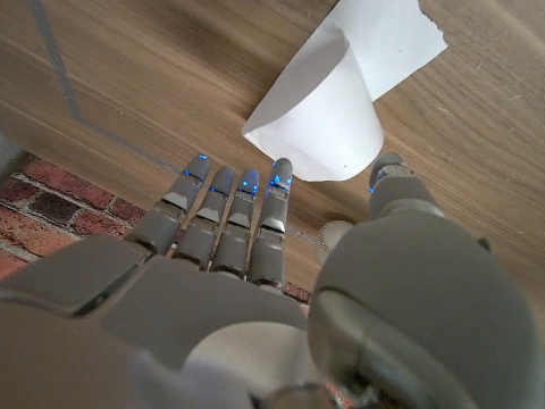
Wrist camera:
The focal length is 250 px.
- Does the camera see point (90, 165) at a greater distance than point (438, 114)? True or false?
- true
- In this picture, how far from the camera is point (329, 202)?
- About 14.9in.
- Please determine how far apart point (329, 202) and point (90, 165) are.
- They're about 19.5in apart.
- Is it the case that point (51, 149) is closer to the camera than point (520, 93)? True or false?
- false
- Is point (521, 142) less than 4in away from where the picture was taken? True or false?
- false
